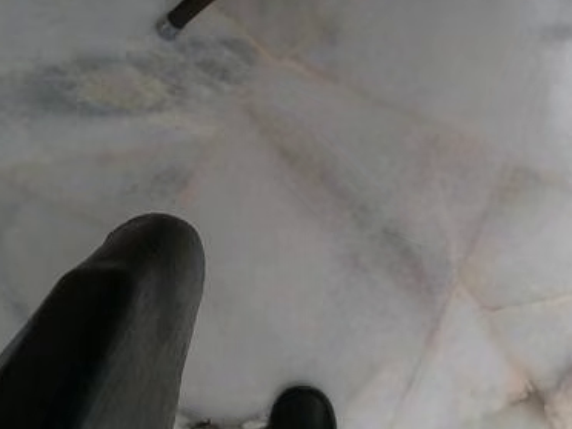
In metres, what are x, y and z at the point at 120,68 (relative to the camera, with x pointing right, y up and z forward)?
(-0.189, 0.167, 0.720)

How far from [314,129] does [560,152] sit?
0.899 ft

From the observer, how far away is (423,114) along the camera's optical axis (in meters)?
0.683

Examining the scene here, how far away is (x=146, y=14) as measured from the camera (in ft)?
2.382

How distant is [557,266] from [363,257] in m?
0.208

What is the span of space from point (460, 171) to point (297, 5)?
0.267m

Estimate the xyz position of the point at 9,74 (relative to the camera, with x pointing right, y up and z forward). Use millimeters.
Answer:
(-320, 163, 735)

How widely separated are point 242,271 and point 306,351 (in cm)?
11.0

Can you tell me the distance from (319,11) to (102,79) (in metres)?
0.261

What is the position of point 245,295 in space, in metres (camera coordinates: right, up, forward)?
(-0.043, -0.088, 0.671)

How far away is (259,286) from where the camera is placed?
67.1 cm

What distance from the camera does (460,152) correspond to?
0.674m

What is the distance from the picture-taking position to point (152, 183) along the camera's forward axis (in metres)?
0.698

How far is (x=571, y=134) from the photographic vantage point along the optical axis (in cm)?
66.9

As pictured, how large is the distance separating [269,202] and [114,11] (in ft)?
0.961

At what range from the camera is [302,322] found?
0.662 metres

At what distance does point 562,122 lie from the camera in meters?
0.672

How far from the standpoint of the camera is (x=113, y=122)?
0.712m
